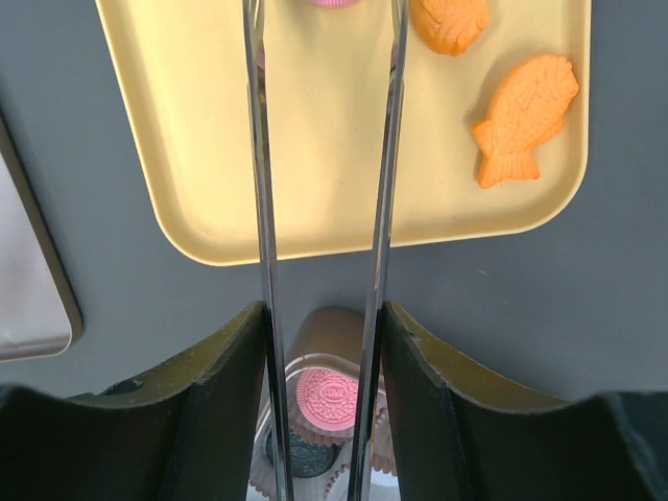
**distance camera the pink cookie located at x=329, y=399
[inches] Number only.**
9.3

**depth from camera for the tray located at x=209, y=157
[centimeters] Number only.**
22.2

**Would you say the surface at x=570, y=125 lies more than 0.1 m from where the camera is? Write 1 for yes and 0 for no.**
1

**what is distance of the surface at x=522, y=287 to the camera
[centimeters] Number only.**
22.7

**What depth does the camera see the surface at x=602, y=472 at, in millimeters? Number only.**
35

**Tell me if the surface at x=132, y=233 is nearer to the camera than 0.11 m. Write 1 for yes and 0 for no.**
0

